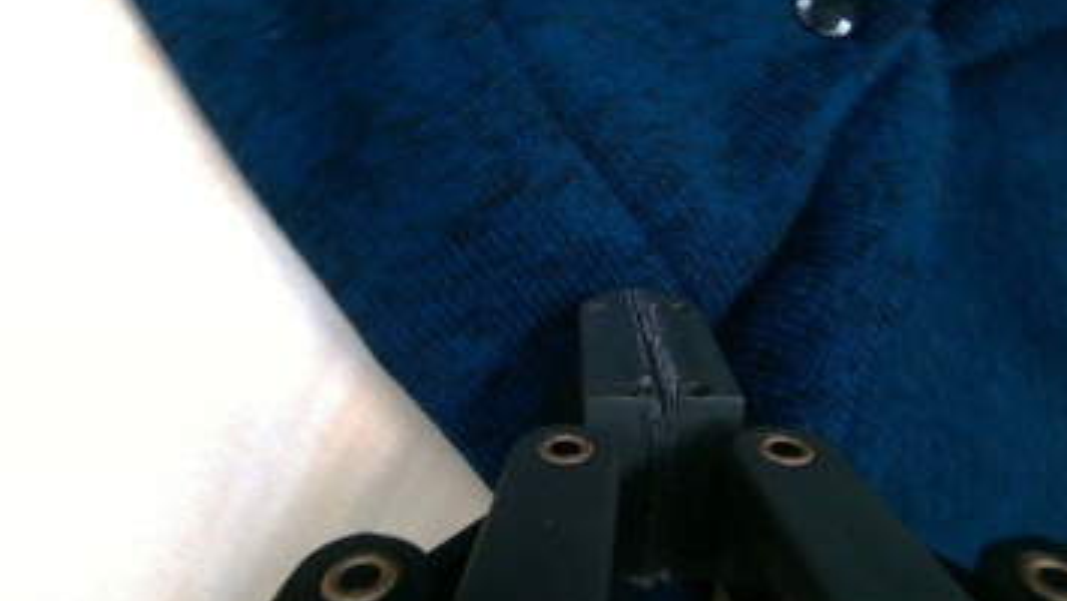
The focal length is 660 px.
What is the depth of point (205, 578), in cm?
11.1
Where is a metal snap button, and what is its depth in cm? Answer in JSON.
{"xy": [831, 7], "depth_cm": 13.8}
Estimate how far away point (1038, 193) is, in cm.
13.5
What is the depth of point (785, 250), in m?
0.113
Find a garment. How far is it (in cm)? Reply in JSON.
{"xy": [915, 244], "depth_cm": 11.7}
